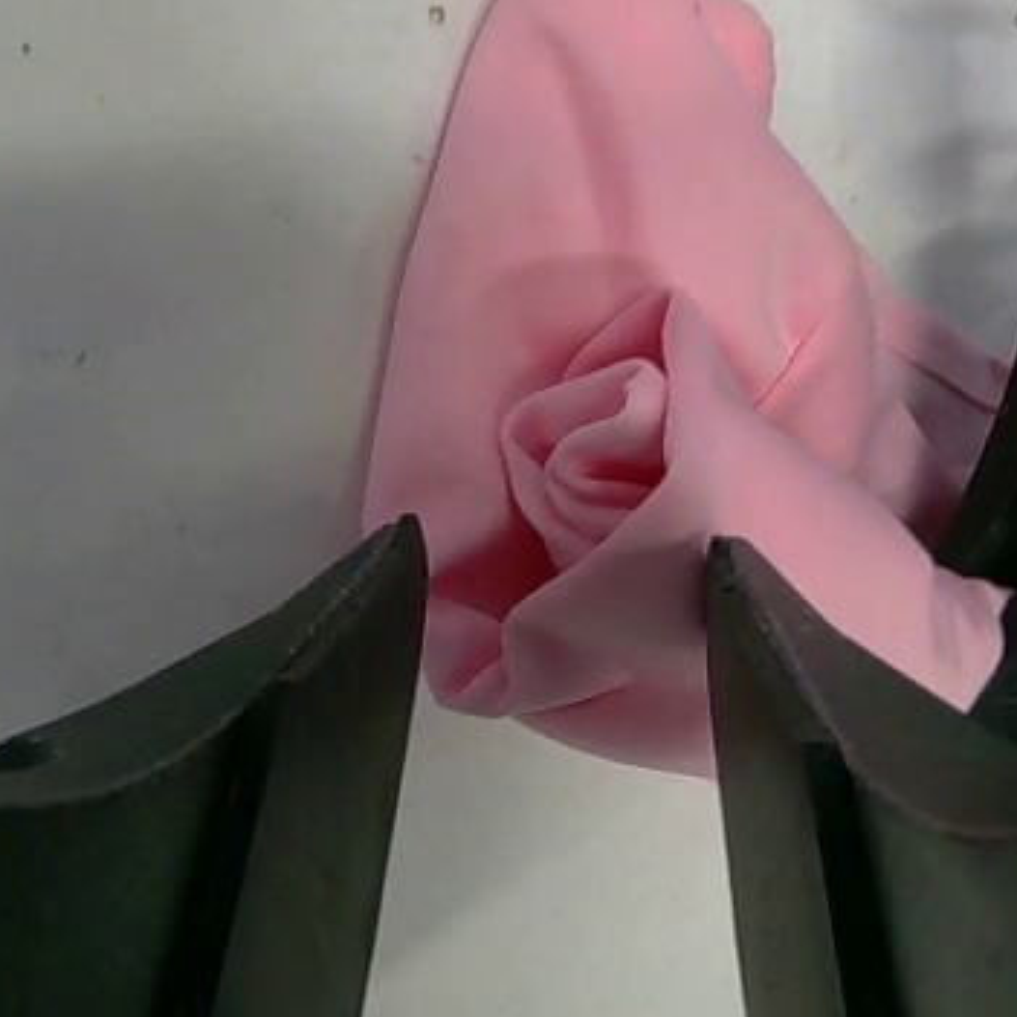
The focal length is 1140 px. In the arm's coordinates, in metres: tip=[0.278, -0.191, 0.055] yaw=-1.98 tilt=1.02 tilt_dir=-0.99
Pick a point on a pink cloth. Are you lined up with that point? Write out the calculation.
Pink cloth: pixel (650, 354)
Going straight down, the gripper lands at: (412, 517)
Offset right in the picture ≈ 0.034 m
Offset up in the picture ≈ 0.025 m
Picture right, in the arm's axes = (cos(yaw), sin(yaw)) = (cos(-1.98), sin(-1.98)) = (-0.398, -0.917)
Picture up, in the arm's axes = (-sin(yaw), cos(yaw)) = (0.917, -0.398)
Move = offset right × picture right + offset up × picture up = 0.034 × (-0.398, -0.917) + 0.025 × (0.917, -0.398) = (0.009, -0.041) m
Target = tip + move = (0.278, -0.191) + (0.009, -0.041) = (0.287, -0.232) m
Distance to move = √(0.009² + (-0.041)²) = 0.042 m
Lined up (within 0.02 m)? 0.042 ≥ 0.02, so no
